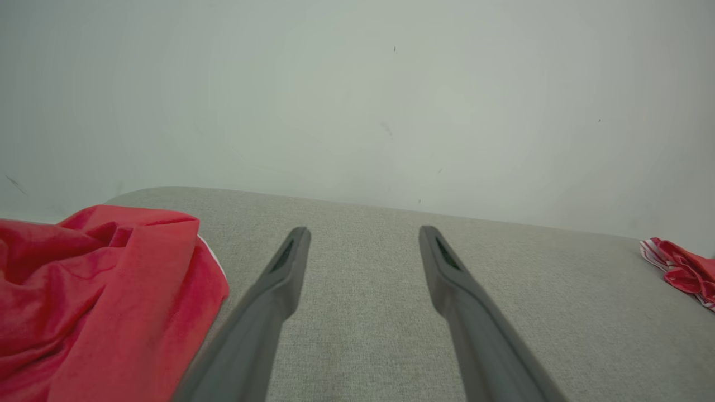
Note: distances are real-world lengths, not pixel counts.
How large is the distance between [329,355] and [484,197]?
668mm

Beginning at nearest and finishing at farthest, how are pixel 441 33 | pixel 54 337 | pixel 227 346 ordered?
1. pixel 227 346
2. pixel 54 337
3. pixel 441 33

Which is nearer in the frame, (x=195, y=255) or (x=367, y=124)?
(x=195, y=255)

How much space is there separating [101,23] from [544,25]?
0.881 metres

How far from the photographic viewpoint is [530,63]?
1.946 ft

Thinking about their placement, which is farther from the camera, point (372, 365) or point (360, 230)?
point (360, 230)

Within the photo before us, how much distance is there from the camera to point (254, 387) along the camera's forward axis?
6.0 centimetres

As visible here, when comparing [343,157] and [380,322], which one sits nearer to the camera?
[380,322]

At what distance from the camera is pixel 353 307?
0.230m

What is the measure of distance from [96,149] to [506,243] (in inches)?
32.90

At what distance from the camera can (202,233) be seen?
29.6 centimetres

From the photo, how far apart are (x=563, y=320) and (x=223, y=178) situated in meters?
0.667

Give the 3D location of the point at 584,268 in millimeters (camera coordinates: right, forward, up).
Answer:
(302, 355, -98)

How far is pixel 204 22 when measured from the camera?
50.7 centimetres

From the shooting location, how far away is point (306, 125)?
0.611 m

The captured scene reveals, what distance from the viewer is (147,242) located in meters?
0.162

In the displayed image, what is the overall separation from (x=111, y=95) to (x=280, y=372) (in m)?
0.668

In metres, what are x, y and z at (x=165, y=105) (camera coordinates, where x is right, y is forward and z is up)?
(-0.399, 0.568, 0.188)

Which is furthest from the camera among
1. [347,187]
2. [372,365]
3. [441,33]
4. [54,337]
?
[347,187]

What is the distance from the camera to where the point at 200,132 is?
1.965 feet

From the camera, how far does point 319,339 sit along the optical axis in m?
0.200

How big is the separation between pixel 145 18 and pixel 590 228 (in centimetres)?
123.4

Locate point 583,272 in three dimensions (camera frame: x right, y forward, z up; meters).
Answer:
(0.294, 0.346, -0.100)
